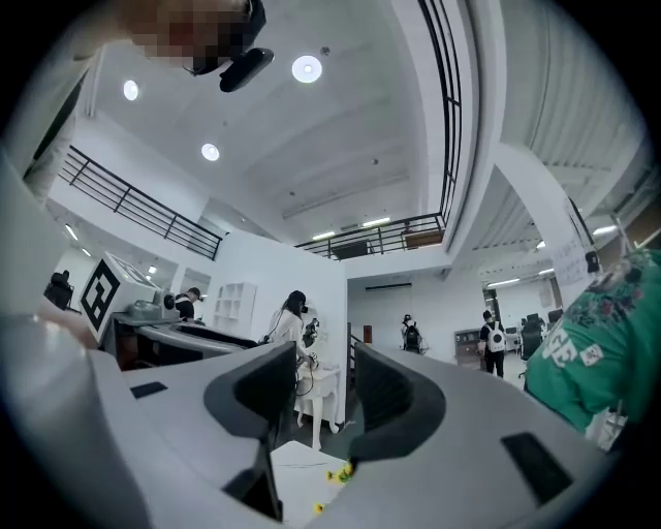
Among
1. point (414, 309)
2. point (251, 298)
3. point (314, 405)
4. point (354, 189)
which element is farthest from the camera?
point (354, 189)

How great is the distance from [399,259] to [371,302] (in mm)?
1262

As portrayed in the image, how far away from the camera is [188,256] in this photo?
3121 millimetres

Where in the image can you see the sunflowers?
(341, 472)

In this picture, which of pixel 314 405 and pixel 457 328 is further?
pixel 457 328

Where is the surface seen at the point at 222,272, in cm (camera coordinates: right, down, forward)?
(-242.3, 18.7, 309.6)

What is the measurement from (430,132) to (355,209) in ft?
12.487

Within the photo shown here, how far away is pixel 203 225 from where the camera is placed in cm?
393.1

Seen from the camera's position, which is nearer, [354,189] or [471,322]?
[471,322]

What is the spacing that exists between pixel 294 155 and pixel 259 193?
2077mm

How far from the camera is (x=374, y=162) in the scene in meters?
4.023

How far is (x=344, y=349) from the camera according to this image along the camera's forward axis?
161.6cm

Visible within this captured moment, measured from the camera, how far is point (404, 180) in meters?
4.523

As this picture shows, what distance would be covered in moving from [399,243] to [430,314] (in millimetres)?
1871

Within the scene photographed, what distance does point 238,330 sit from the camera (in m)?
2.177

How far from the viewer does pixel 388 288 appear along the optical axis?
363.2 cm

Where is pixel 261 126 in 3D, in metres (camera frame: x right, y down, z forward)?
(-1.686, -3.387, 2.908)

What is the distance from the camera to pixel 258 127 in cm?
290.8
